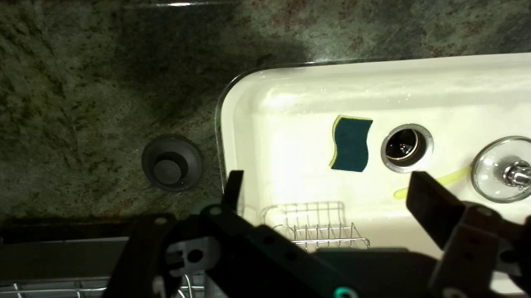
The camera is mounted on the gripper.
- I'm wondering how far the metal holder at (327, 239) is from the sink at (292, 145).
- 23.1 cm
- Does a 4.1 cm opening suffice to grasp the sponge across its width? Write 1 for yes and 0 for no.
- 0
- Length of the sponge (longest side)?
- 12.0 cm
